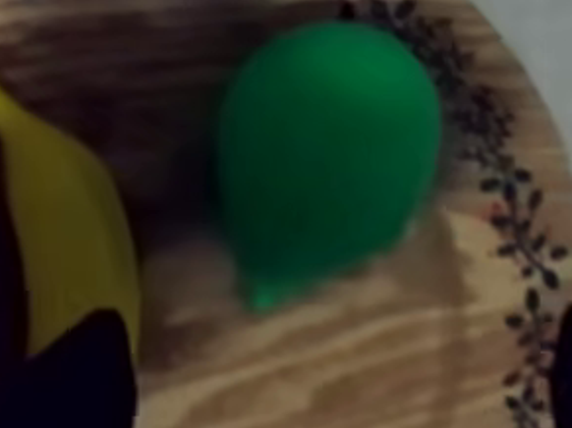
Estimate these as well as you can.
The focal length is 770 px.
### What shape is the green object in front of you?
It is rounded like an egg or teardrop, narrowing to a small tip at one end.

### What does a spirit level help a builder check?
It helps a builder check whether a surface is perfectly horizontal or vertical.

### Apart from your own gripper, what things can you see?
I can see a green object that looks like a balloon, part of a smooth yellow object, and a wood-grain surface with a dark leafy pattern.

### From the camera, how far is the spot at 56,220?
19.9 cm

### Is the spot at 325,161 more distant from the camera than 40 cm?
nope

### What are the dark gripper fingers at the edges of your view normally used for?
They are normally used for grasping and holding objects.

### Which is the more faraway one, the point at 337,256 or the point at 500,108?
the point at 500,108

